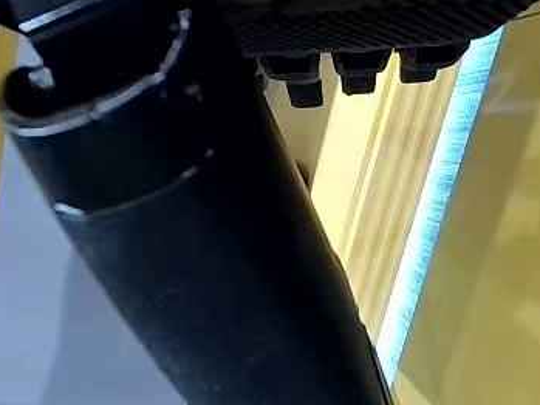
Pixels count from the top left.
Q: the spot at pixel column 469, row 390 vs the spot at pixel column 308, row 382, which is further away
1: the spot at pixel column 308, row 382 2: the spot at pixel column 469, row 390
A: 2
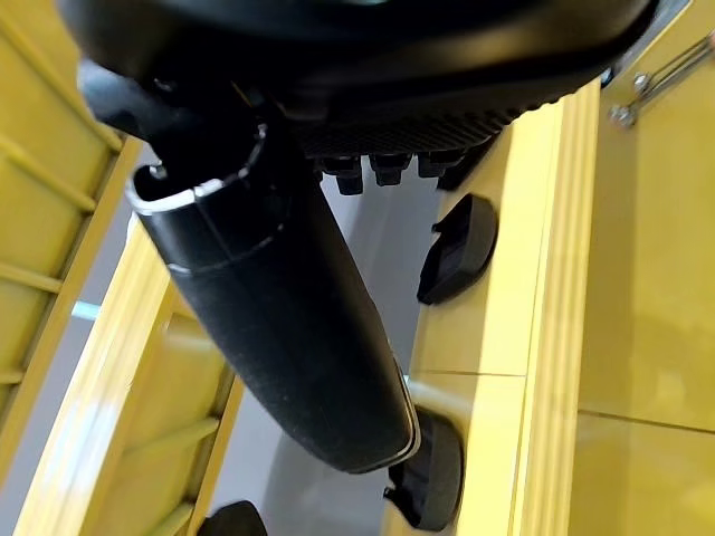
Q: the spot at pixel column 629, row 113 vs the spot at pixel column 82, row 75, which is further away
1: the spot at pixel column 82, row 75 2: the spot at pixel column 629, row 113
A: 2
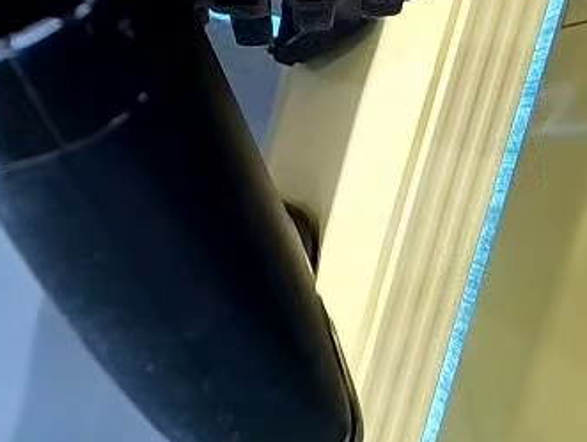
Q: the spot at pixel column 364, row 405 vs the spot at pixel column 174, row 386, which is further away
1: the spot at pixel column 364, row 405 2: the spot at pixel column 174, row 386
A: 1
